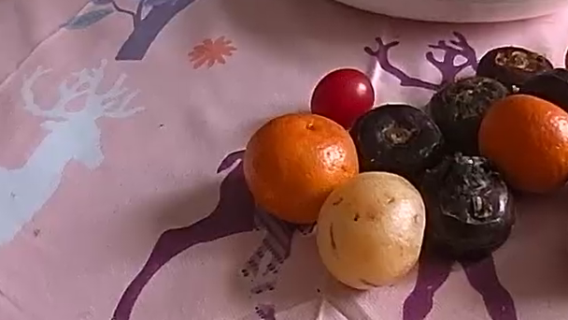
Cropping in from just one edge, from which edge, top or bottom, would the pale yellow fruit at column 372, row 221 survive longer than the small red tomato at column 346, row 94?
a: top
b: bottom
a
Using screen coordinates where y increases downward, is the dy needed to move a cursor from the small red tomato at column 346, row 94 to the pale yellow fruit at column 372, row 221 positive or negative?
a: positive
b: negative
a
